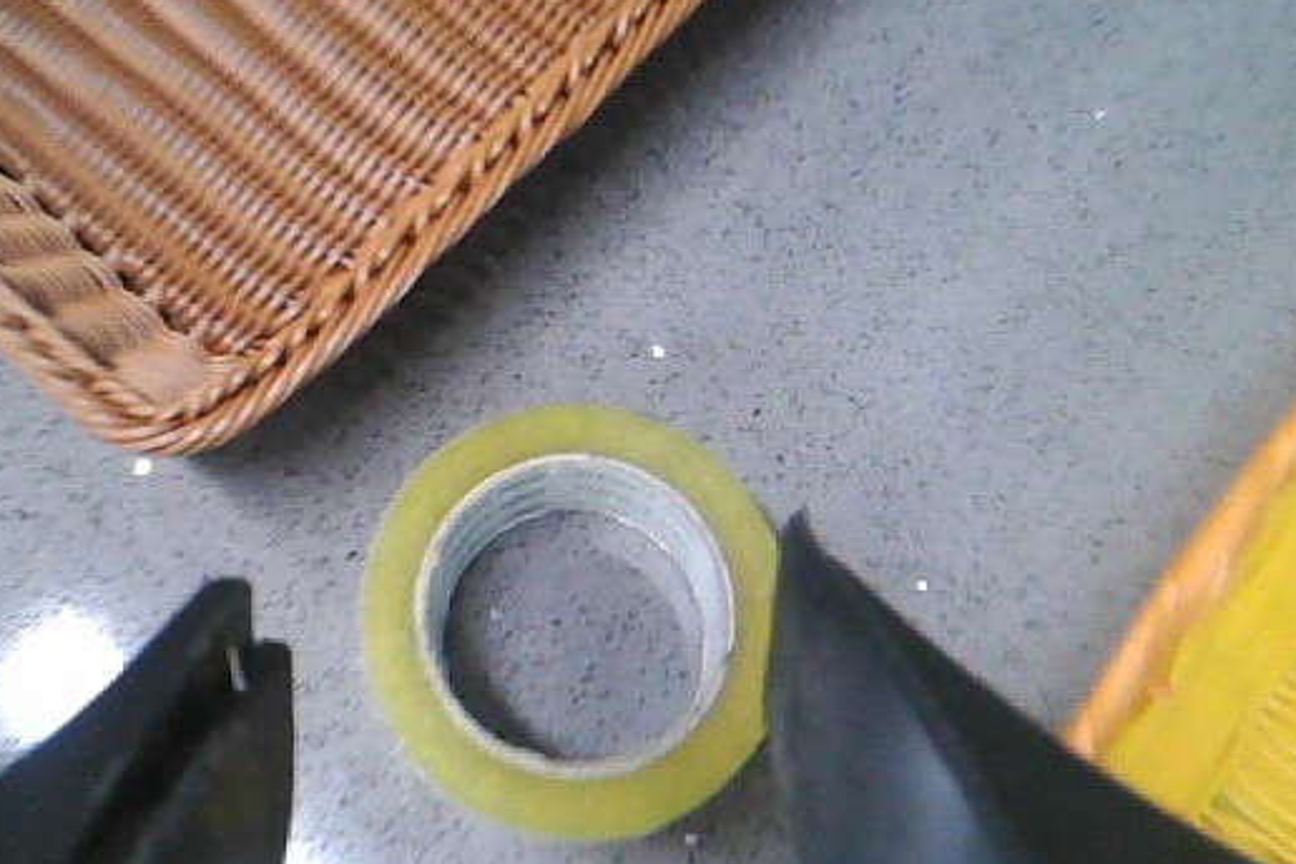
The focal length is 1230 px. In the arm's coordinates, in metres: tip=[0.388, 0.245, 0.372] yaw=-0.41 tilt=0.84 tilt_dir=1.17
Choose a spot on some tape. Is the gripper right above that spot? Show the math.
Tape: pixel (614, 463)
Where the gripper would land: (546, 844)
Gap right in the picture ~ 0.021 m
Gap up in the picture ~ 0.092 m
Picture right, in the arm's axes = (cos(yaw), sin(yaw)) = (cos(-0.41), sin(-0.41)) = (0.917, -0.399)
Picture up, in the arm's axes = (-sin(yaw), cos(yaw)) = (0.399, 0.917)
Move = gap right * picture right + gap up * picture up = 0.021 * (0.917, -0.399) + 0.092 * (0.399, 0.917) = (0.056, 0.076) m
Goal = tip + move = (0.388, 0.245) + (0.056, 0.076) = (0.444, 0.321) m
Length of the move = sqrt(0.056**2 + 0.076**2) = 0.094 m
Lined up (within 0.02 m)? 0.094 >= 0.02, so no
